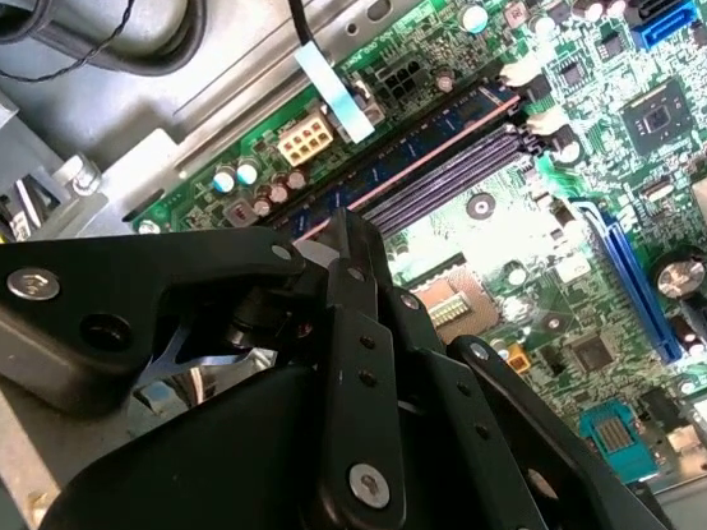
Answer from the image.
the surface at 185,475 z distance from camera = 2.4 inches
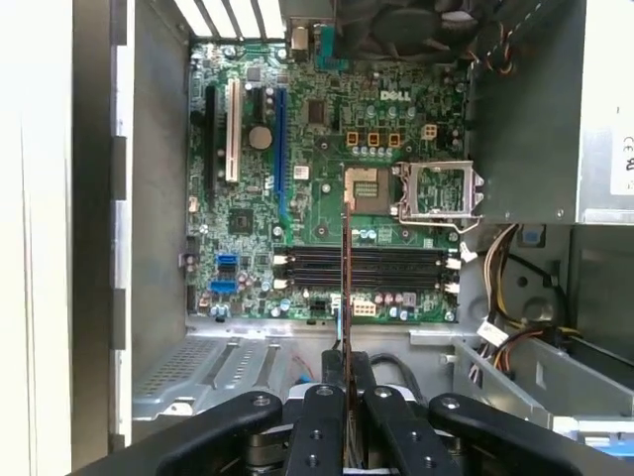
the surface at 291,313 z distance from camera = 14.1 inches
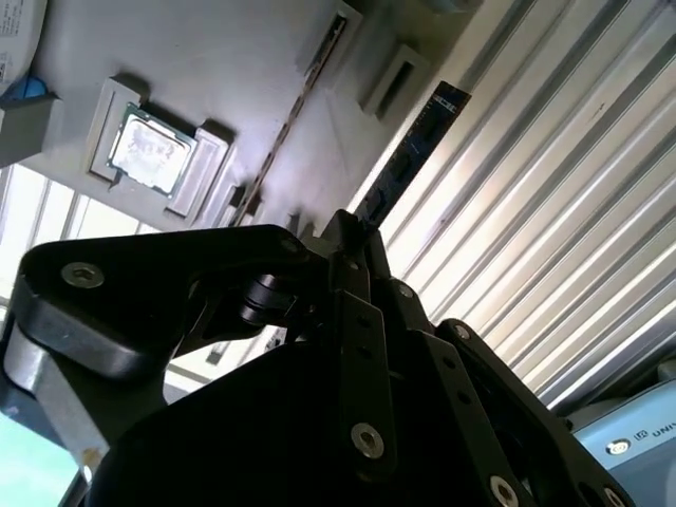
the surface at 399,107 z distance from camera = 8.7 inches
